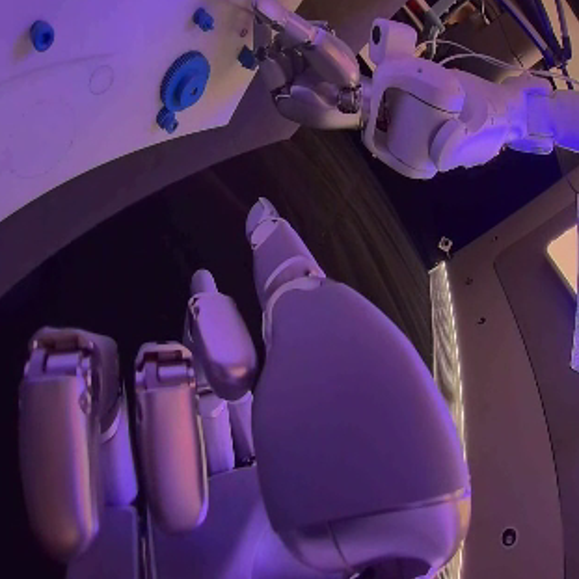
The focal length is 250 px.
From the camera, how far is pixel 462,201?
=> about 2.27 metres
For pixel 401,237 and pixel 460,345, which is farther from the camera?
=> pixel 401,237
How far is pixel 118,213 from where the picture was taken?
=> about 0.31 metres
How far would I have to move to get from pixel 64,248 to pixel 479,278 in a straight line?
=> about 2.61 metres
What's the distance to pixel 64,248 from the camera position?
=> about 0.24 metres
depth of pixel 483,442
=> about 1.04 metres
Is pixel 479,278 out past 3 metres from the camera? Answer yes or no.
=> no
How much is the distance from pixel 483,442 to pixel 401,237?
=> about 1.58 metres
